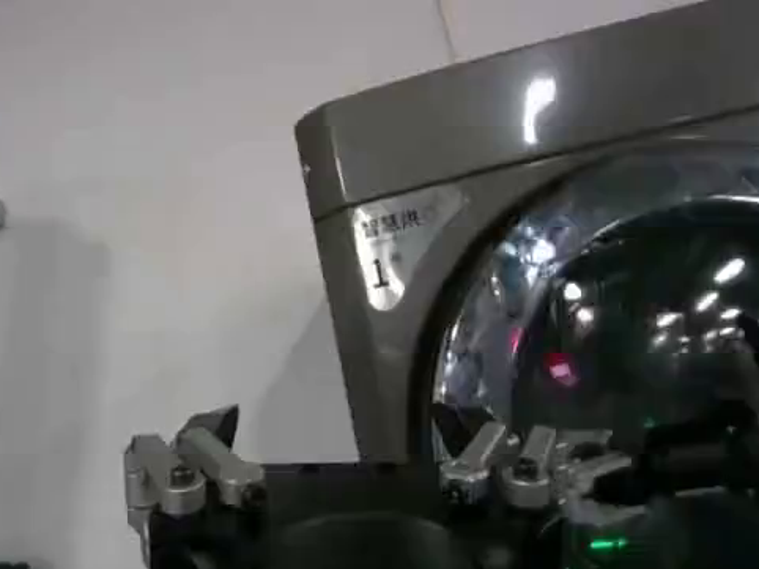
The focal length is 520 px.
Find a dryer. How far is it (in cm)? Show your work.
Location: (562, 189)
Edge pixels: (551, 41), (630, 431)
Size in pixels = sqrt((630 - 551)^2 + (431 - 41)^2) = 398 px
Actual size ≈ 42.1 cm
Depth = focal length * actual size / size in pixels = 520 * 42.1 / 398 = 55.0 cm
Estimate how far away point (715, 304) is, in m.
0.495
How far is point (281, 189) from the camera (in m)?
1.410
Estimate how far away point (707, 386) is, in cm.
48.5
